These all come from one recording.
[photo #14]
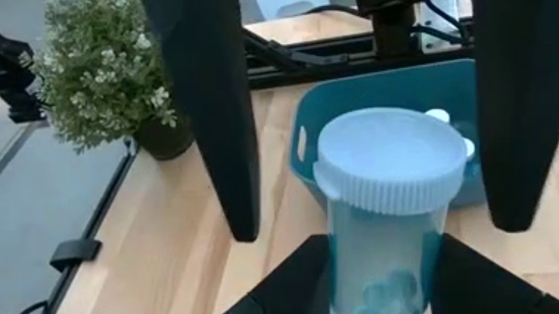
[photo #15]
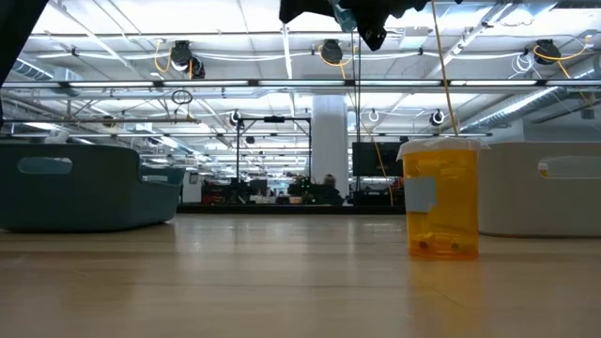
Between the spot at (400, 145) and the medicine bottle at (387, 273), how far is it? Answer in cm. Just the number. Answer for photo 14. 2.5
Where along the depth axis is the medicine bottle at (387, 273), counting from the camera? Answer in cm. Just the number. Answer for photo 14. 8.7
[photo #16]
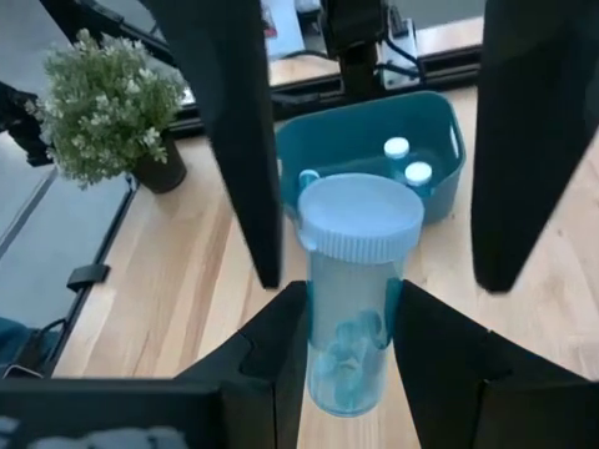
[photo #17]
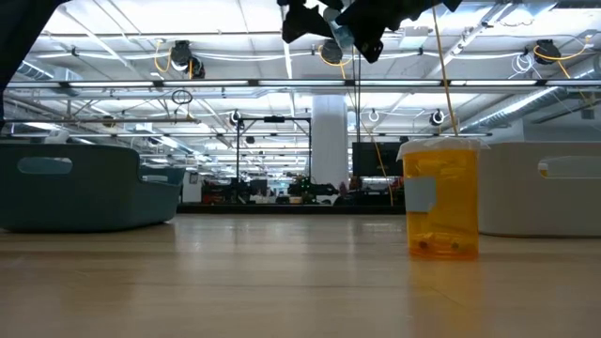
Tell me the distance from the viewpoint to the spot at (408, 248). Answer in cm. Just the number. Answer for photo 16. 8.0
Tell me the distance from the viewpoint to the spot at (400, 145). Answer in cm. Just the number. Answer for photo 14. 8.2
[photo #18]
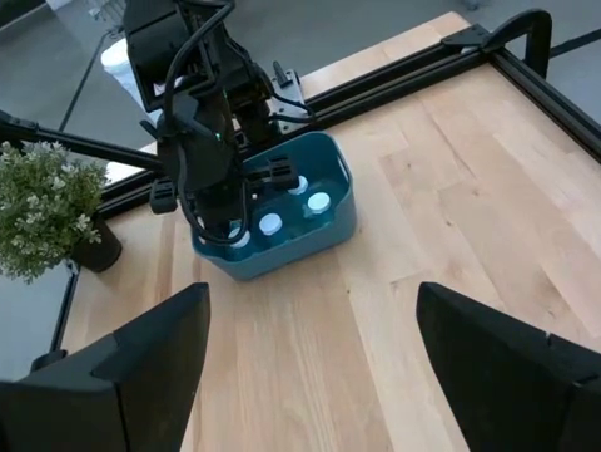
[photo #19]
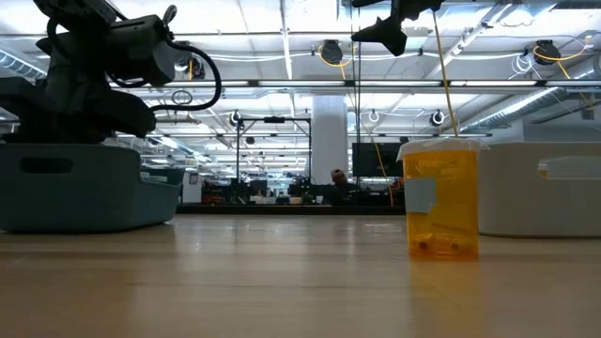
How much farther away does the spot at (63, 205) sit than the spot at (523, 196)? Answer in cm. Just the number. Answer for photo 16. 209.7
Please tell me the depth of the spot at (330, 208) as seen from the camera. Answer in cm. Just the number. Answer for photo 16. 8.3
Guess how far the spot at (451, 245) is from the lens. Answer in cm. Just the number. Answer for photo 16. 41.3
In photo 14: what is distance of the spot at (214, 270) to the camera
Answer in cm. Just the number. 49.3
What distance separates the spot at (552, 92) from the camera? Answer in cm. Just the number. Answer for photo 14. 7.6
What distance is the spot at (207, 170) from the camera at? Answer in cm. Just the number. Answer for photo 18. 37.2
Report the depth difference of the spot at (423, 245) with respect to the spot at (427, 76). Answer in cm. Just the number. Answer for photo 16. -14.4
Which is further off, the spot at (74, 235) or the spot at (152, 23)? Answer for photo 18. spot at (74, 235)
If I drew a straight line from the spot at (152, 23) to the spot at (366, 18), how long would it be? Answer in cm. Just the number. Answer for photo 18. 257.6
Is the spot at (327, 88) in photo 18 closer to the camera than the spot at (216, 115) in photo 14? no
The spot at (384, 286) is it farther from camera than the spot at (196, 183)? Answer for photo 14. no
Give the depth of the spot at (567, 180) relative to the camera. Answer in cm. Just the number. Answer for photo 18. 45.5
